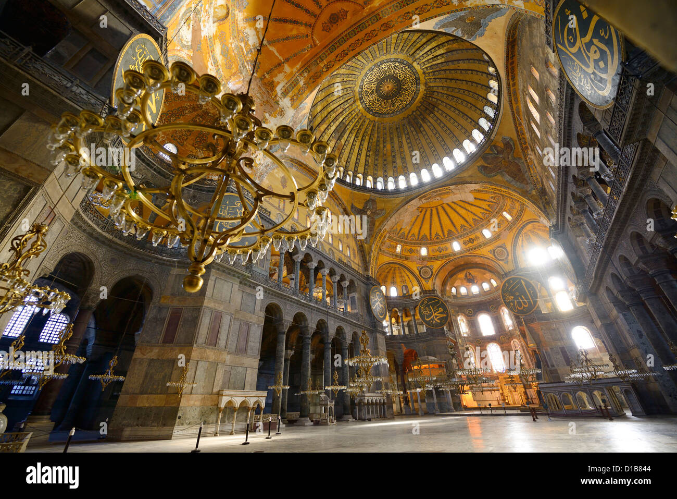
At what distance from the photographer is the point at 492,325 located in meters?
21.9

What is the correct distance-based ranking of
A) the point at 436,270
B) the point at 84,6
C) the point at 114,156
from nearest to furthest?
the point at 84,6, the point at 114,156, the point at 436,270

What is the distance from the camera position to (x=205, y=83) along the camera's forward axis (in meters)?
3.03

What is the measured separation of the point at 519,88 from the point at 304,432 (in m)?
14.8

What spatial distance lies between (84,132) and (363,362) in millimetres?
8906

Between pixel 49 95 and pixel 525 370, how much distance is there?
16748mm

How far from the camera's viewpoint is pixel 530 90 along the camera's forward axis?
32.8 ft

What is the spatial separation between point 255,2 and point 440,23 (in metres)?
6.93

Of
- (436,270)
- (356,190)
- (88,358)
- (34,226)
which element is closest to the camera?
(34,226)

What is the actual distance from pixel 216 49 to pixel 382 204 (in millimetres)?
13202

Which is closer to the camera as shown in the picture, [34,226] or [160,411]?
[34,226]

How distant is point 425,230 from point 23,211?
21581 millimetres

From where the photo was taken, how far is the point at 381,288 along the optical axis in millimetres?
20094

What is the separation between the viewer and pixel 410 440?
4.44m

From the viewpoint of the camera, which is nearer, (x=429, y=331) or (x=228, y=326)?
(x=228, y=326)

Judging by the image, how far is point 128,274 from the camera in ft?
28.7

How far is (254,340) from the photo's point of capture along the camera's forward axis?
32.4 ft

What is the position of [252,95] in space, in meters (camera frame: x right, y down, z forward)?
(-3.13, -5.59, 9.92)

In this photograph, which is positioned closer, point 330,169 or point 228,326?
point 330,169

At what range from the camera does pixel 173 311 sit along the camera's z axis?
8.60m

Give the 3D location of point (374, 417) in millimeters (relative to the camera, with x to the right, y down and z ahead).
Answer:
(1757, 8139, 13281)

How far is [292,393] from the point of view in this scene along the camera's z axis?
15.8 meters

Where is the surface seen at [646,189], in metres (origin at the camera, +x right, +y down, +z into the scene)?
(6.46, -1.27, 5.74)
